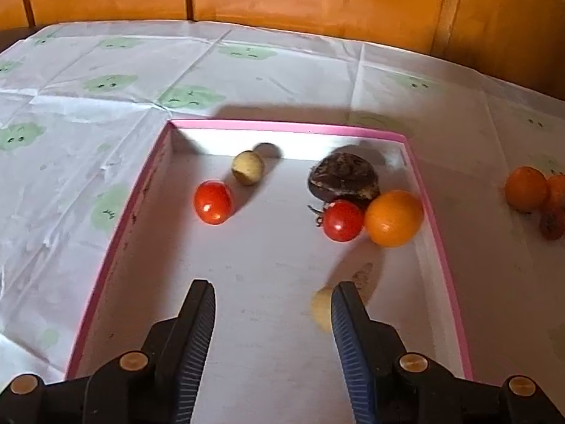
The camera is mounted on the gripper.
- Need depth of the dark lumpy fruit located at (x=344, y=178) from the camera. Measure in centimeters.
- Maybe 24.1 cm.
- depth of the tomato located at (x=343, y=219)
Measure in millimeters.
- Roughly 222 mm.
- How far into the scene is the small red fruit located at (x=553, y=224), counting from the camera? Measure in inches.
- Depth: 9.4 in.
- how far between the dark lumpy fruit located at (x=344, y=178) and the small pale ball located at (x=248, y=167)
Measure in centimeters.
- ~6.6 cm
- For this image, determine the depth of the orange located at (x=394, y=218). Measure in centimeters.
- I'd say 21.5 cm.
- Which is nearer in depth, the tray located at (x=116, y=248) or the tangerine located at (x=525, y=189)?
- Looks like the tray.
